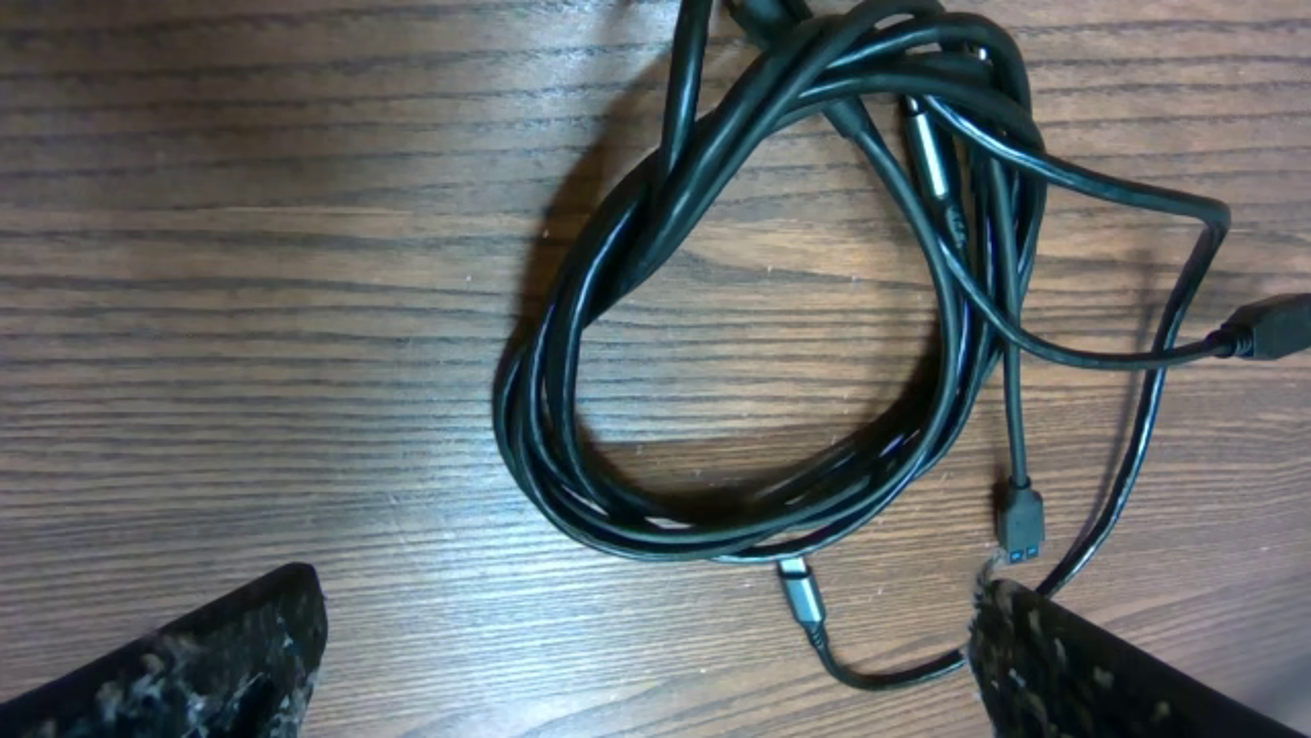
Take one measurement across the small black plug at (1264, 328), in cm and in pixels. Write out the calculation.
Actual size ≈ 1.7 cm
Opposite edges: (1262, 299), (1267, 360)
Apparent size = √((1267 - 1262)² + (360 - 299)²) = 61 px
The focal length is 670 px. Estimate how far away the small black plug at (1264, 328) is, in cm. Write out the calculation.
Distance from the camera = focal length · actual size / apparent size = 670 · 1.7 / 61 = 18.7 cm
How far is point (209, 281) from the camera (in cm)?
13.4
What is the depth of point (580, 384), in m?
0.17
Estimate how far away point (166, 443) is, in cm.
14.8
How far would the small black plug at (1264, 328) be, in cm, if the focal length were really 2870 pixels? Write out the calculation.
Distance from the camera = focal length · actual size / apparent size = 2870 · 1.7 / 61 = 80.0 cm
